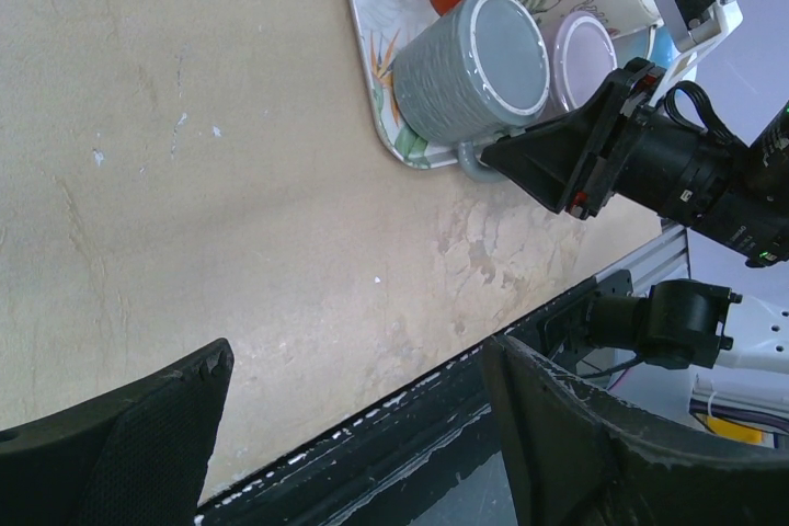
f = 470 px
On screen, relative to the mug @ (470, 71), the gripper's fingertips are lower.
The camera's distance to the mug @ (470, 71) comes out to 12.6 inches.
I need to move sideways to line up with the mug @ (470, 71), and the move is 2.4 inches right.
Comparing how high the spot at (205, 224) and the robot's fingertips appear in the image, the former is higher.
